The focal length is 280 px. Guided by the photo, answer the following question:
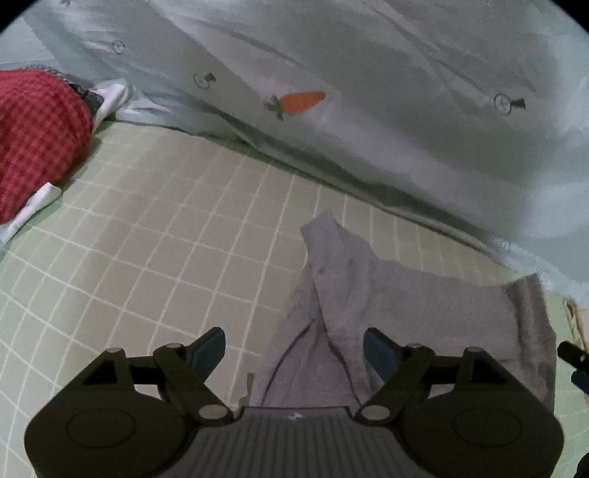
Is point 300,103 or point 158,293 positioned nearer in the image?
point 158,293

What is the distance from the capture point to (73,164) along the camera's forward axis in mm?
280

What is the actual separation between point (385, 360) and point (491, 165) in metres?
0.375

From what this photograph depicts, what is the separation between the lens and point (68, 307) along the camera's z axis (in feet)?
0.632

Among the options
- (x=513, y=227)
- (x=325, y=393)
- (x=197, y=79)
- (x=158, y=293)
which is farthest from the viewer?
(x=513, y=227)

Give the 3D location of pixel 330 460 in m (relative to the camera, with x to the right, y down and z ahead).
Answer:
(0.007, 0.039, 0.043)

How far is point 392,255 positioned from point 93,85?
24.26 inches

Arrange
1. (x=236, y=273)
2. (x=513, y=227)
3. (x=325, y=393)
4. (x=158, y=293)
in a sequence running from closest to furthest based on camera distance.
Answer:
1. (x=325, y=393)
2. (x=158, y=293)
3. (x=236, y=273)
4. (x=513, y=227)

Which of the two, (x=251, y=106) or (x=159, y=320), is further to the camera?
(x=251, y=106)

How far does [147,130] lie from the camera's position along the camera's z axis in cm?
36.9

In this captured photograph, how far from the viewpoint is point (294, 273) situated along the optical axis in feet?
0.908

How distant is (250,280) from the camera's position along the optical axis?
26.1 cm

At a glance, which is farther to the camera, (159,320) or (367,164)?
(367,164)

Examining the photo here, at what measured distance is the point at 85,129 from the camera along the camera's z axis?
27.4 centimetres

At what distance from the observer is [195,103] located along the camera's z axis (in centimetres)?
34.6

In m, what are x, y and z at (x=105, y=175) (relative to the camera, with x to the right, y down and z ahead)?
(-0.257, -0.120, 0.295)

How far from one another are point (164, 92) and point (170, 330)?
1.223 ft

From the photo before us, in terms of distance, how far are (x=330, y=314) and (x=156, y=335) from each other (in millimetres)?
156

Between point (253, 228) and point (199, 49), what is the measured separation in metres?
0.252

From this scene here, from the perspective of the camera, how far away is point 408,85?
0.255 meters

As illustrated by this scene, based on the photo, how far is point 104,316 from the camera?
201mm

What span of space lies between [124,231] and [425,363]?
298 mm

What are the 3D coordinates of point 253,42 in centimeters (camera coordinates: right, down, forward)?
(-4.7, -26.0, 24.1)
